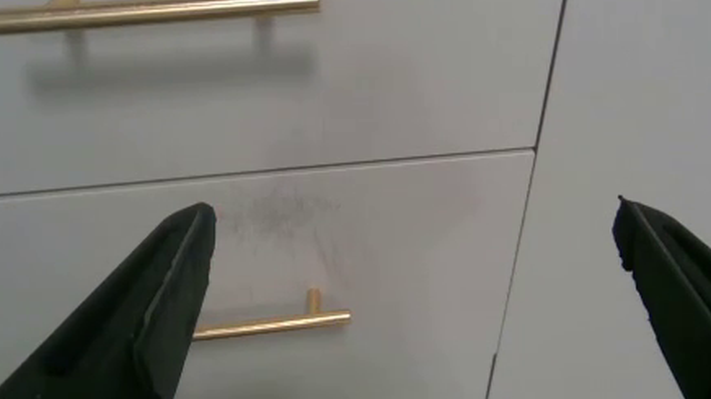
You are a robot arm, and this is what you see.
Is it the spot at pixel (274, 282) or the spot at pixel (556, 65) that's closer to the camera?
The spot at pixel (556, 65).
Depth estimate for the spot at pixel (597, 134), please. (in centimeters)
33.1cm.
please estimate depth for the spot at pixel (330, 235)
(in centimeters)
35.4cm.
